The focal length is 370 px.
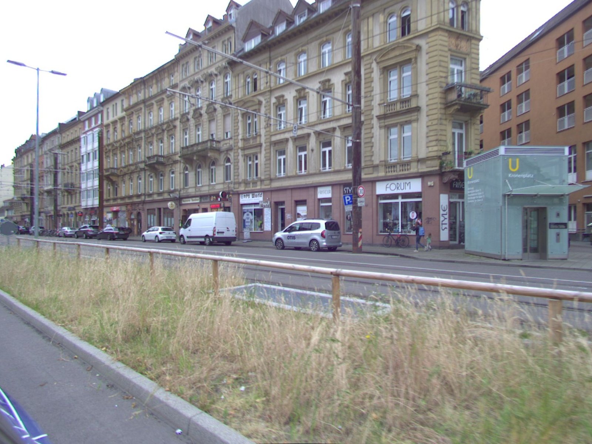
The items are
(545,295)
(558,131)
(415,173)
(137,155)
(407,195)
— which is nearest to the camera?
(545,295)

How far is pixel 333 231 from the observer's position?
67.3ft

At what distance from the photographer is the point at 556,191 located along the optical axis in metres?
14.5

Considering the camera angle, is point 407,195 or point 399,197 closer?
point 399,197

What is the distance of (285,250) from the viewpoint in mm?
21241

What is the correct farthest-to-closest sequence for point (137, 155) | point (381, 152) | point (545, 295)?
point (137, 155), point (381, 152), point (545, 295)

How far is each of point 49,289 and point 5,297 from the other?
2.29 feet

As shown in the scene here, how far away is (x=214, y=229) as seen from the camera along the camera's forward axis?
26658 millimetres

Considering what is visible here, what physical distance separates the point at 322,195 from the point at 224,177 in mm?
12198

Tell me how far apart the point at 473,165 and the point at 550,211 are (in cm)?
370

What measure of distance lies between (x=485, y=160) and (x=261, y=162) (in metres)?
18.5

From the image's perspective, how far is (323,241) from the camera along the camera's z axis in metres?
20.0

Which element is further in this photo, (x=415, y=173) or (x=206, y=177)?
(x=206, y=177)

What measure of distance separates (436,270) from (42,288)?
33.7 feet

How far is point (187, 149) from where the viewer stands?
36.5 meters

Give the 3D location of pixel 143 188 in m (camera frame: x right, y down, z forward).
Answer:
(-18.61, -3.98, 45.25)

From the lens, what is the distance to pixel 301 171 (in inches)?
1086

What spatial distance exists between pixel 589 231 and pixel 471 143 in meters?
10.8

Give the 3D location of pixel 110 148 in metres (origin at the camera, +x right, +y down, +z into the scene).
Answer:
(-25.83, -9.94, 51.94)

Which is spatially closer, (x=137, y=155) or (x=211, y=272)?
(x=211, y=272)

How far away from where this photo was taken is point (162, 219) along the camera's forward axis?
42.1m

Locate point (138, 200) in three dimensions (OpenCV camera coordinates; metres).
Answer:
(-19.30, -2.53, 45.67)

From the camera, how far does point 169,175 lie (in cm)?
4141
